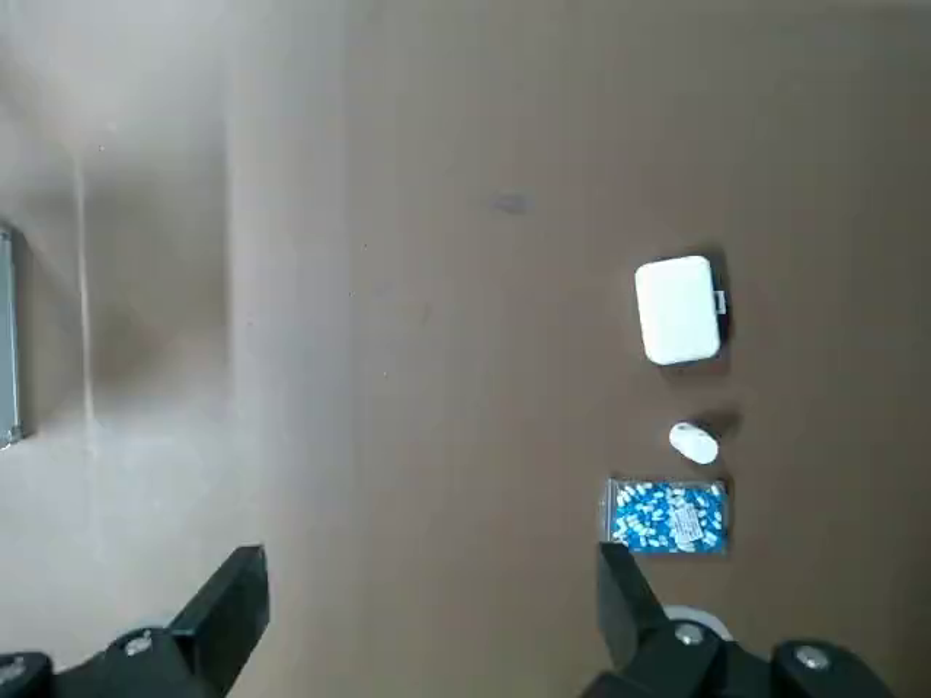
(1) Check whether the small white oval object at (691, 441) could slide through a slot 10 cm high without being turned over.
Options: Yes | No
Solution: Yes
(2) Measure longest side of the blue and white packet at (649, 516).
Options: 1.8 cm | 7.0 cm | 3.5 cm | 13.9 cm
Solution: 13.9 cm
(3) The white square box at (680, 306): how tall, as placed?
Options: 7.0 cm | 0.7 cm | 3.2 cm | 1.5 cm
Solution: 3.2 cm
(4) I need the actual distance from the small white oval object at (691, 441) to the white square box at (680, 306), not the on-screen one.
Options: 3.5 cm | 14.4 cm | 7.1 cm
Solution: 14.4 cm
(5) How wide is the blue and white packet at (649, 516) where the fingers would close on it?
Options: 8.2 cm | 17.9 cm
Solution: 8.2 cm
